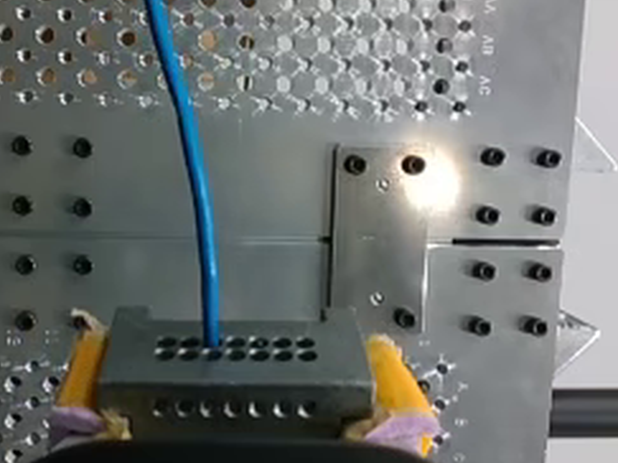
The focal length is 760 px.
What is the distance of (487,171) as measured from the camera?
413mm

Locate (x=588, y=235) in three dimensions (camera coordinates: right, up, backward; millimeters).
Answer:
(155, -2, -449)

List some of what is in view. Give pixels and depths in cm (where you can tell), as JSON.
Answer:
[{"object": "bolted plate", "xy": [377, 245], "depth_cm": 40.5}, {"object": "blue cable", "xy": [186, 120]}, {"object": "dark grey connector", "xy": [230, 367]}]

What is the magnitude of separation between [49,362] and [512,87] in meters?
0.28

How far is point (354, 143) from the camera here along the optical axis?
0.40m

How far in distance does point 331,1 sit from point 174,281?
0.16 meters

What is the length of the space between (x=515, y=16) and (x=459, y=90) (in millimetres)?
45

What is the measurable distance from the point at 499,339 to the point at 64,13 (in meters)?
0.28

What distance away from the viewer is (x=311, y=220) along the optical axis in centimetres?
40.2

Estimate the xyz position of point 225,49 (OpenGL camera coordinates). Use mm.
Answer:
(-42, 91, -384)

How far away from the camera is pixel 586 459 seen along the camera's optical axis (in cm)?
47.7

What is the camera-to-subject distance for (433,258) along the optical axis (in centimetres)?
41.5

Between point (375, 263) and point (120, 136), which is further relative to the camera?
point (375, 263)

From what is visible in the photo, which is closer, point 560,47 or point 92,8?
point 92,8

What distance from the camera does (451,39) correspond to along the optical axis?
401mm

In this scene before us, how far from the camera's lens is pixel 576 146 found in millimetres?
435

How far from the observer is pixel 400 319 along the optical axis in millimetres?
407
